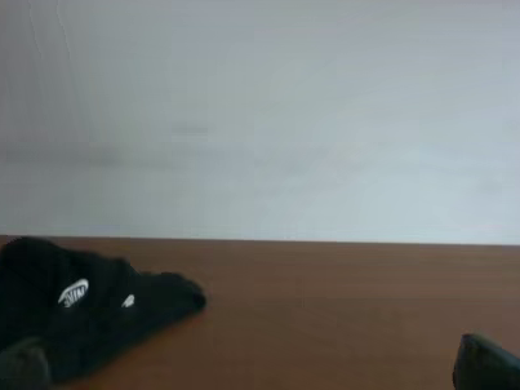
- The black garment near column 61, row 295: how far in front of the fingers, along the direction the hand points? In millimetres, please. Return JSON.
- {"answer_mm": 296}
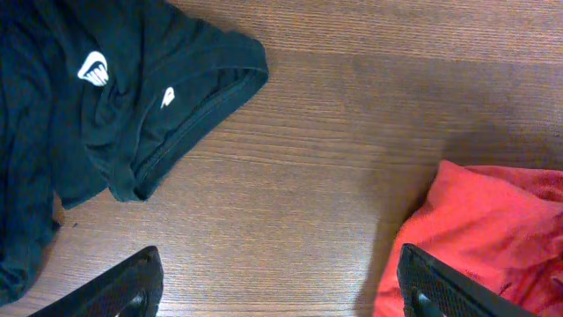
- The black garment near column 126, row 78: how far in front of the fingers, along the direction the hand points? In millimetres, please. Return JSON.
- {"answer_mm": 166}
